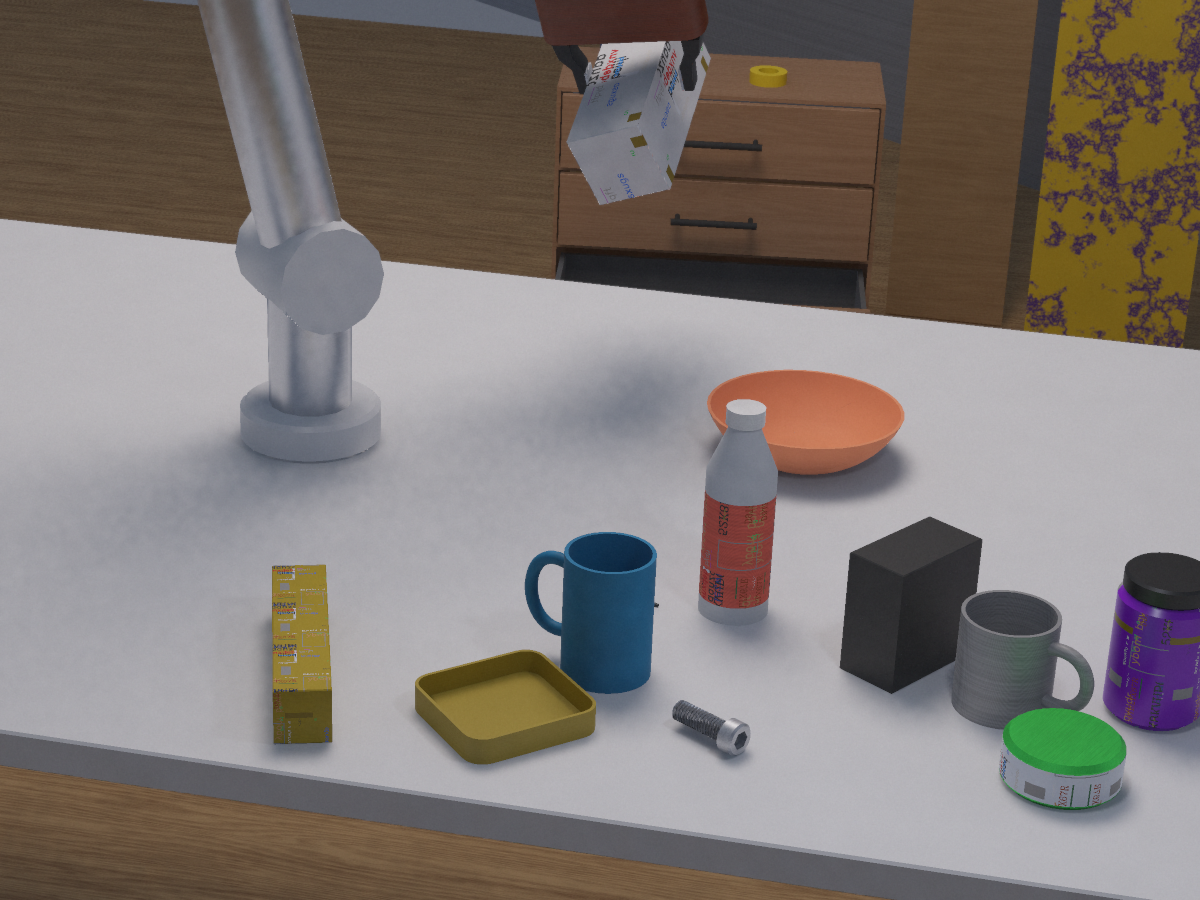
Query: Assess if the spot at pixel 918,196 is at a larger distance from the camera than the can located at 1062,759. Reply YES or NO.
Result: YES.
Query: distance the spot at pixel 918,196 and the jar located at 1156,643
In feet, please.
Result: 9.8
Query: What's the z-distance of the tray located at 504,706 from the camera (feet)?
Result: 5.8
Query: Tell me the distance from the camera to the jar located at 1156,643. In feet, please.
Result: 5.7
Query: Please compute the straight-line distance between the tray located at 504,706 and the spot at pixel 417,43. In feet, please.
Result: 15.9
Query: Tell me how far it is between the mug located at 1011,658 and the can located at 1062,759. In feet, please.
Result: 0.3
